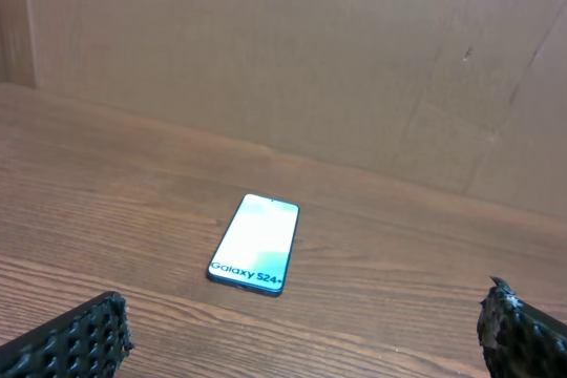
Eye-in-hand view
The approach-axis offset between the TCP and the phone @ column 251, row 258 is 8.1 in.
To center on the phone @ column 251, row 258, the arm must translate left.
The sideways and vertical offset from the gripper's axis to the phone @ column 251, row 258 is 1.6 in to the left and 5.5 in down.
